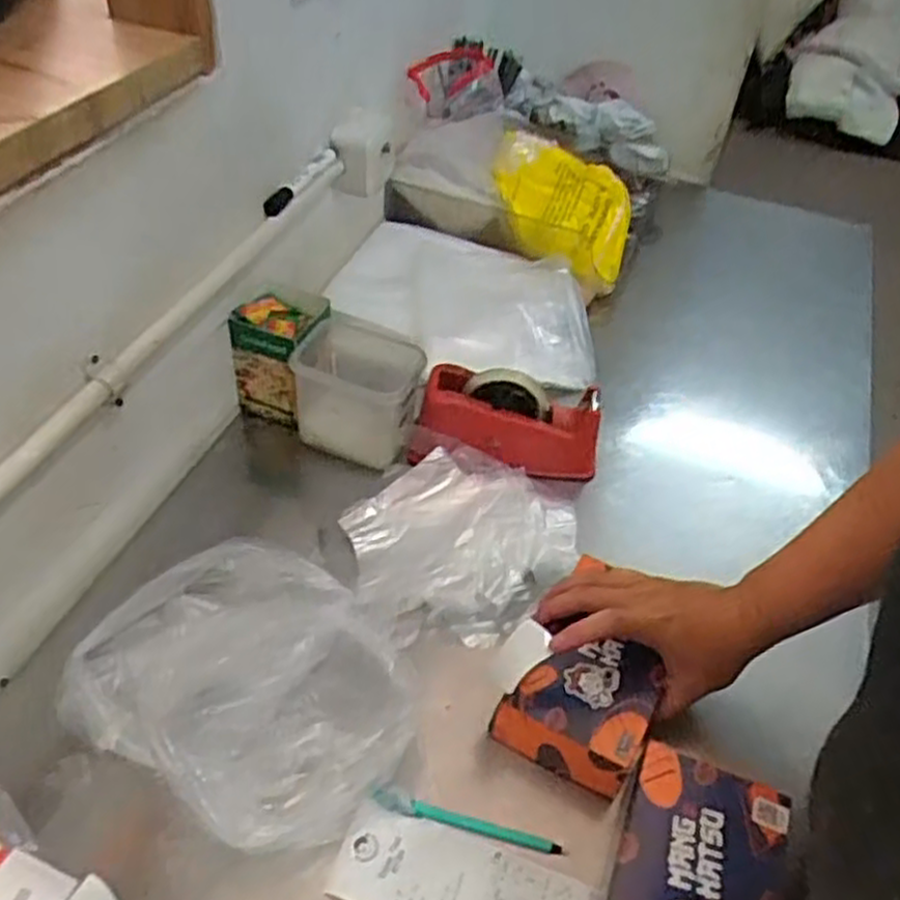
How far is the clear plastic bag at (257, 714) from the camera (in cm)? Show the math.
Edges: (127, 599), (379, 786)
Physical span ≈ 25.5 cm
Apparent span = √((379 - 127)² + (786 - 599)²) = 314 px
Focal length ≈ 830 px
Distance from the camera = focal length × physical span / apparent span = 830 × 25.5 / 314 = 67.4 cm
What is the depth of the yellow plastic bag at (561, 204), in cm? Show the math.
Edges: (492, 175), (629, 237)
Physical span ≈ 20.7 cm
Apparent span = √((629 - 492)² + (237 - 175)²) = 150 px
Distance from the camera = focal length × physical span / apparent span = 830 × 20.7 / 150 = 114.5 cm
